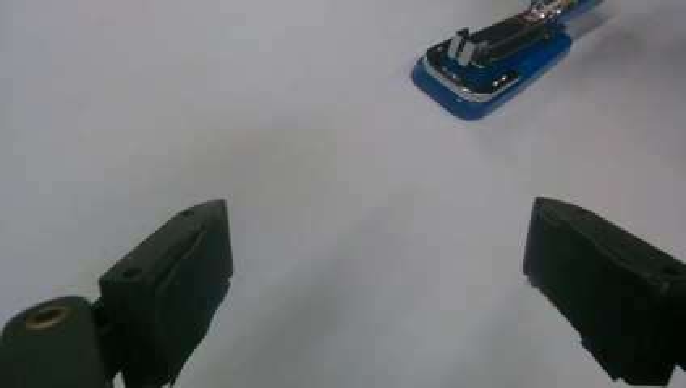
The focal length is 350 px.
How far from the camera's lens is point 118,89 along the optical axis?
20.1cm

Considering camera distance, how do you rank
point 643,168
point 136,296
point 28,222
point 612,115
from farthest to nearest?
point 612,115, point 643,168, point 28,222, point 136,296

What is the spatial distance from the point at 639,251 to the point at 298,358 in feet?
0.367

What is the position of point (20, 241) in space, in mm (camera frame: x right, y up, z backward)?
(-136, -21, -147)

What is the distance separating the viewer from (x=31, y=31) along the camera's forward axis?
0.221 m

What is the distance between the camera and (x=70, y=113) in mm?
188

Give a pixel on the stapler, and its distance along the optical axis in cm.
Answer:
(492,68), 22.2 cm

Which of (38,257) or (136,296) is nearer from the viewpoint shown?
(136,296)

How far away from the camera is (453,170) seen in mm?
193

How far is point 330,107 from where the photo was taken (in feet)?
0.692

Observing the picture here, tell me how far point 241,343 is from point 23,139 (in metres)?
0.155

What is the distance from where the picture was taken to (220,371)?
12.8 centimetres

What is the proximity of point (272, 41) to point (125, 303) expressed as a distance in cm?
21.9

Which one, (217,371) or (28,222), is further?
(28,222)

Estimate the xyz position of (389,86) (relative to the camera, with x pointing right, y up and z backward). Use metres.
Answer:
(0.031, 0.069, -0.227)

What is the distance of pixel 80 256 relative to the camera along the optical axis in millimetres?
146

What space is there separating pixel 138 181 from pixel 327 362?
4.81 inches

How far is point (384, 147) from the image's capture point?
197 millimetres
